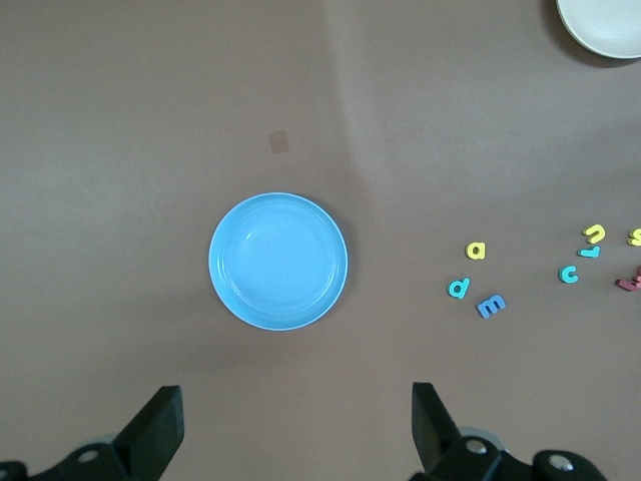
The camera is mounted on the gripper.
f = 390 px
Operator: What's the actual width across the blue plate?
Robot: About 198 millimeters, judging by the image.
